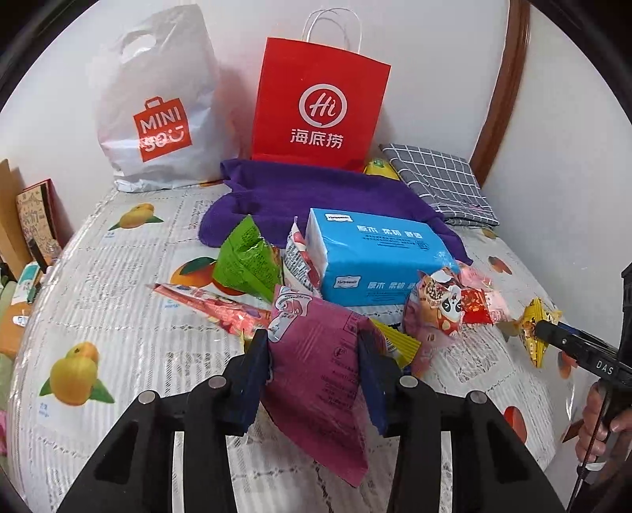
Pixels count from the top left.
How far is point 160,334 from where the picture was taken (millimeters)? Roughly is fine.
168 mm
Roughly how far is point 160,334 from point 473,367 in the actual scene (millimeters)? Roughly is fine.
293 mm
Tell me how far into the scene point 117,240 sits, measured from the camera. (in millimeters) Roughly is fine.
235 mm
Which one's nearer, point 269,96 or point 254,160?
point 269,96
